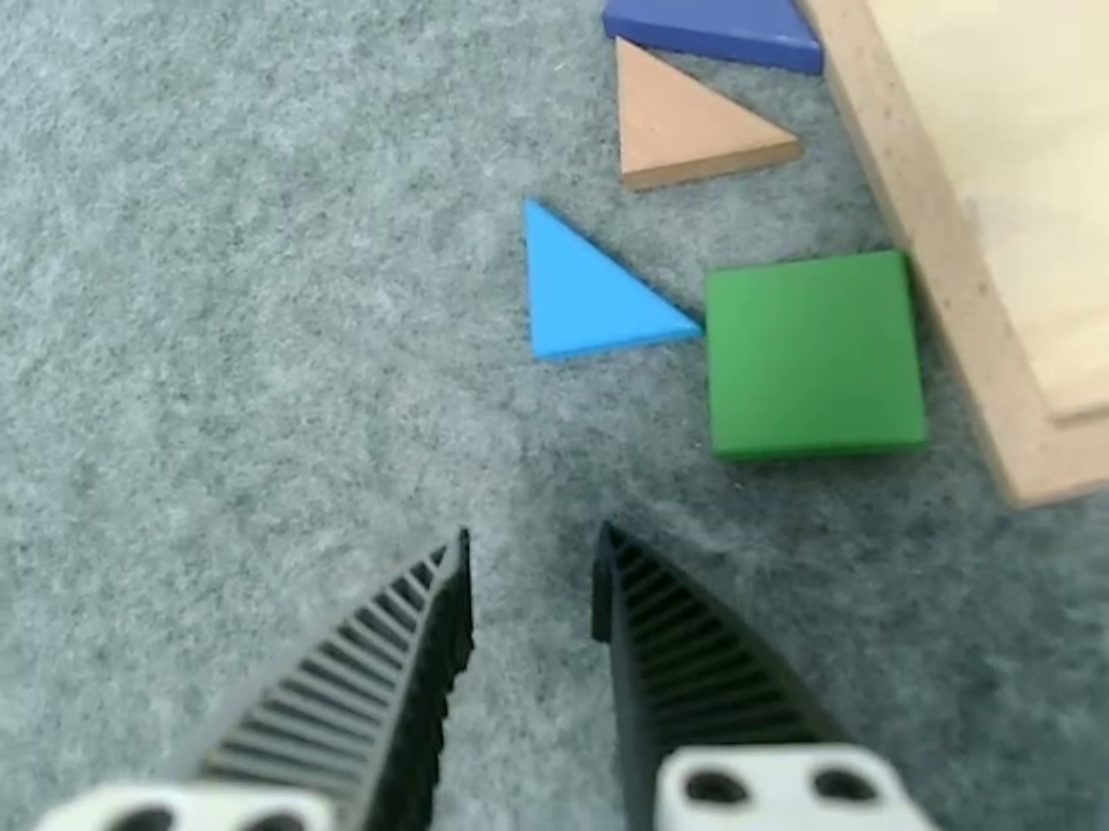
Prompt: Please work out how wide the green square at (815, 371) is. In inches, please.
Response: 1.3 inches

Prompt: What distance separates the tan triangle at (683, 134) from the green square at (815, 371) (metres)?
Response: 0.053 metres

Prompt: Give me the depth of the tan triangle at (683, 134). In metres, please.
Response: 0.146 metres

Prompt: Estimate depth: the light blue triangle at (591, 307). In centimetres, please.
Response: 14.2 centimetres

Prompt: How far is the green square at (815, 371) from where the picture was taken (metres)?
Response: 0.126 metres

